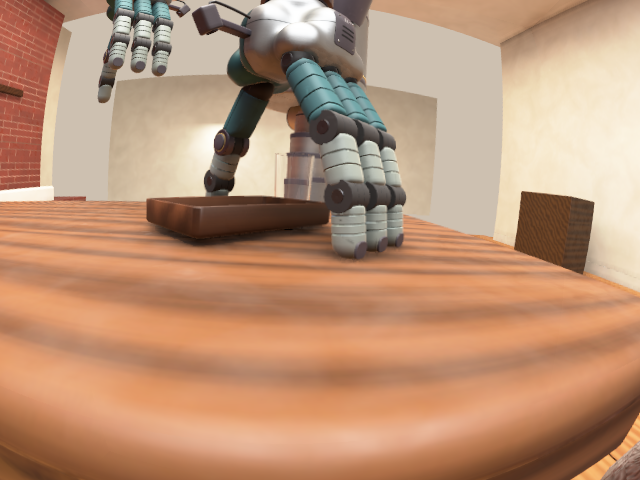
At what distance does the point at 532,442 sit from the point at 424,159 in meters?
6.994

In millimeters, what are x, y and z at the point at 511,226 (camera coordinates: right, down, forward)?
(2277, -161, 3234)

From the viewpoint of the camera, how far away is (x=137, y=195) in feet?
19.142

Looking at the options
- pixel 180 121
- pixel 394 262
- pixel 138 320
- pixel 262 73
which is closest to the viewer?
pixel 138 320

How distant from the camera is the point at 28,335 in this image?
7.5 centimetres

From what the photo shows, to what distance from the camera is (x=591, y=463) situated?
0.327ft

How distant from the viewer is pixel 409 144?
6.336 meters

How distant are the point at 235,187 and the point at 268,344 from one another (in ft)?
20.699

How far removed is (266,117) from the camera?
5.887 m

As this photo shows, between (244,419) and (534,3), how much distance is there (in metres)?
3.858

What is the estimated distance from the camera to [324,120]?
22.2 centimetres

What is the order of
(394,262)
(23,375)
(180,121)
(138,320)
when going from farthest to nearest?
1. (180,121)
2. (394,262)
3. (138,320)
4. (23,375)

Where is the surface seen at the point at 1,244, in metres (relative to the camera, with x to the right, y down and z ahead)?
(-0.283, 0.004, 0.174)

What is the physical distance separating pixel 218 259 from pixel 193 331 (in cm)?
10.5

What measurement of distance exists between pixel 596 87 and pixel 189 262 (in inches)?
132.79

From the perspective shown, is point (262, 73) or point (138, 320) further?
point (262, 73)

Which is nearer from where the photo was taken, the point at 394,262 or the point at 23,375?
the point at 23,375

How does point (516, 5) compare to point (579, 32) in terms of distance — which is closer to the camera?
point (579, 32)

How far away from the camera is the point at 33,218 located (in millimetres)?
313

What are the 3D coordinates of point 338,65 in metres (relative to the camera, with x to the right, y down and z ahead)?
(0.018, -0.168, 0.268)

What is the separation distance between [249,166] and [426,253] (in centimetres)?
614.2

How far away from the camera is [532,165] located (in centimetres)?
284.4

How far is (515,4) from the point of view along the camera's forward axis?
215.6 cm
